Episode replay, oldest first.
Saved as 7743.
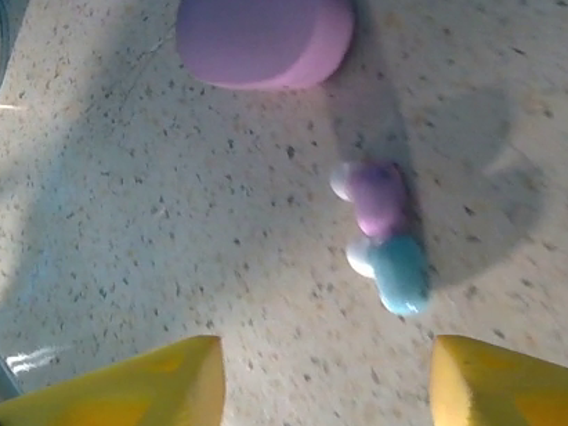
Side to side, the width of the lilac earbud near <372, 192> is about 0.6 inches.
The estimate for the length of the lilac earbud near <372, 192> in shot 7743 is 0.9 inches.
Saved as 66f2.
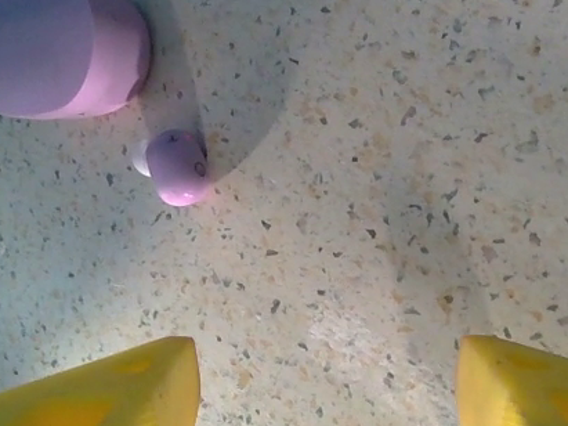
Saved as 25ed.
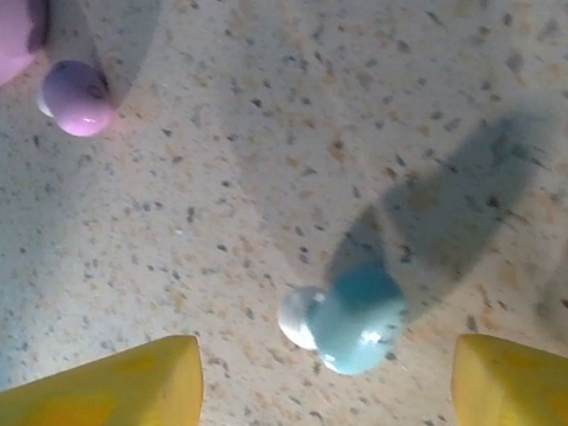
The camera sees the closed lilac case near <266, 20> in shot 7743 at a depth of 6.1 inches.
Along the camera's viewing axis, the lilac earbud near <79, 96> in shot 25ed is 5.6 inches out.
